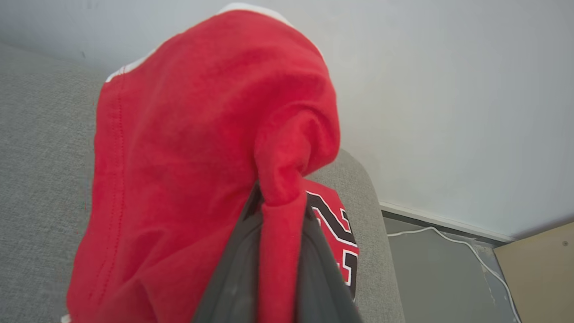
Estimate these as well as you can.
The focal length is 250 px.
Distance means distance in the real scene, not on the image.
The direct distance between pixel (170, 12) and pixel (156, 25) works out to 3.5 cm.
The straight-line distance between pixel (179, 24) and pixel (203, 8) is 4.9 cm.
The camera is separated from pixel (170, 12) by 36.0 cm.
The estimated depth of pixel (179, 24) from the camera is 37.5 cm.
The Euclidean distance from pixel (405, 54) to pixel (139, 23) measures 40.9 cm.
